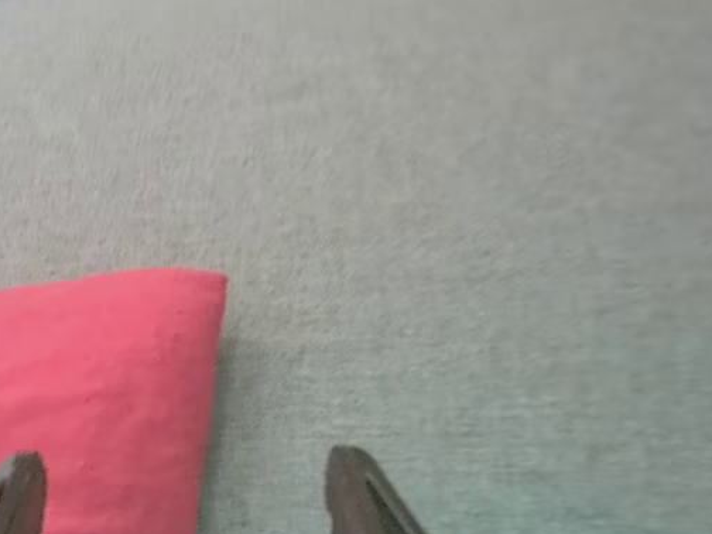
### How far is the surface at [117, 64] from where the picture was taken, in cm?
Approximately 27.2 centimetres.

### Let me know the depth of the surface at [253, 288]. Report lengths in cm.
Roughly 18.1 centimetres from the viewpoint.

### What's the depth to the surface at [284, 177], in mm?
210 millimetres, roughly.

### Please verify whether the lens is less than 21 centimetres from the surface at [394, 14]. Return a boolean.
False

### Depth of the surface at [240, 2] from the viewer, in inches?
About 11.7 inches from the camera.

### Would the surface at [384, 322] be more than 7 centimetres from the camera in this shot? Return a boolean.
True

